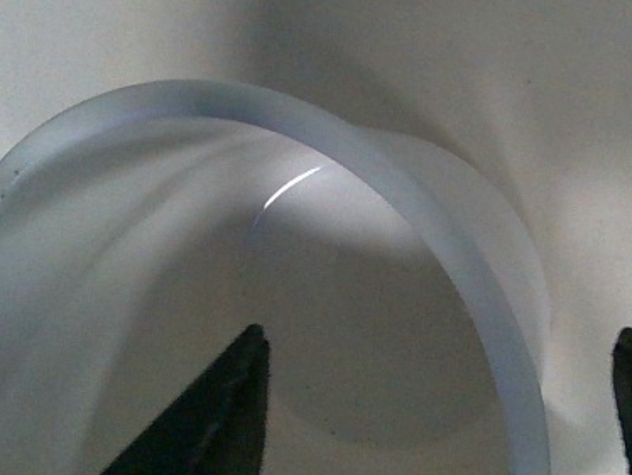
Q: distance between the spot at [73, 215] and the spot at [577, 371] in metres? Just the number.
0.109
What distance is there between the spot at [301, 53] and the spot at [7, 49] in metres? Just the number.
0.095
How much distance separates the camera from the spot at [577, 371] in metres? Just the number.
0.148
